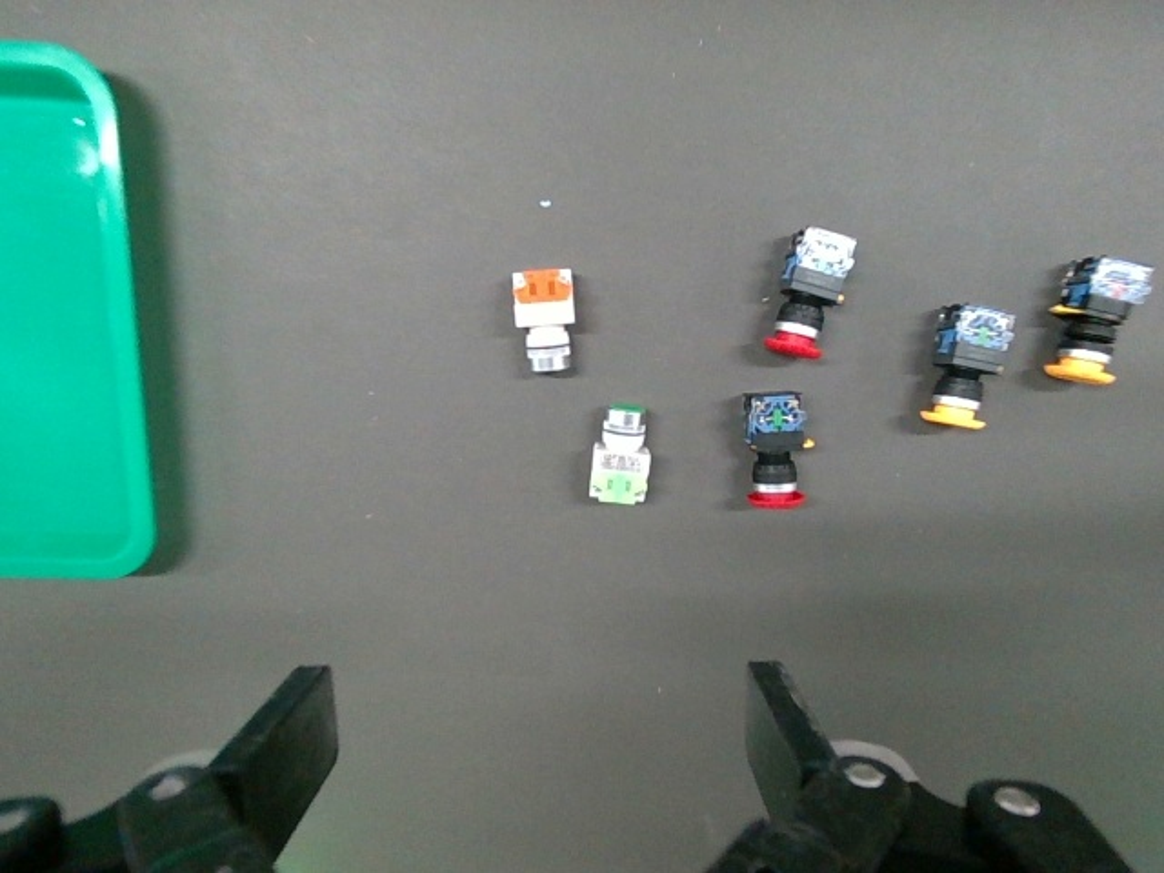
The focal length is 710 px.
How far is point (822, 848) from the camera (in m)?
0.083
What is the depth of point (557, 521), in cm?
49.3
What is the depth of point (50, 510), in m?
0.486
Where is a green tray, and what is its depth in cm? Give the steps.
Position in the image: (75, 453)
Endpoints: (77, 55), (77, 577)
Size in the image = 577 - 55 = 522 px
Real size ≈ 32.4 cm
Depth = focal length * real size / size in the image = 710 * 32.4 / 522 = 44.1 cm
